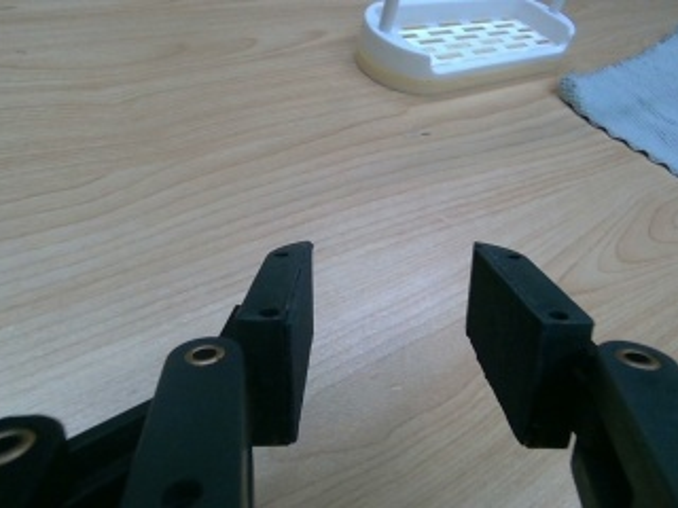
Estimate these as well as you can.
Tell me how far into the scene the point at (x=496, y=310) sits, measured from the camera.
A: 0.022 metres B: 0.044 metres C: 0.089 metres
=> C
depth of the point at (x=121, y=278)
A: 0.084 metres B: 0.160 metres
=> B
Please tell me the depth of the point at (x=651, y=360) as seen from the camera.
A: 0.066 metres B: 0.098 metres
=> A
